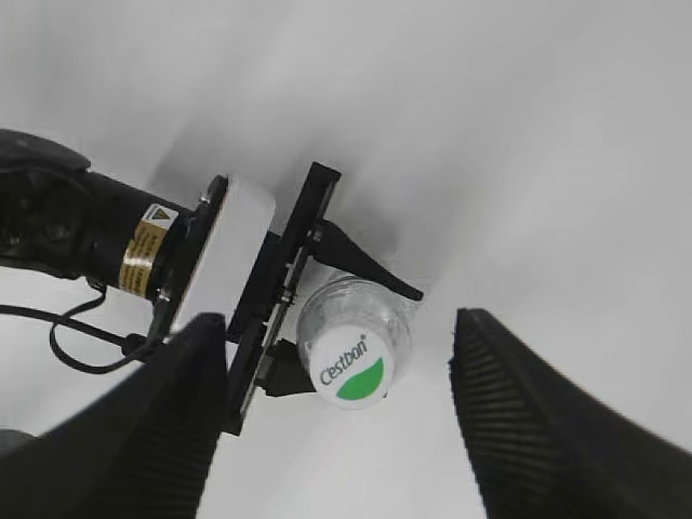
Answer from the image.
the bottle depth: 211 mm
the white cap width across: 33 mm
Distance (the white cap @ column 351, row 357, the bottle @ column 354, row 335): 8 mm
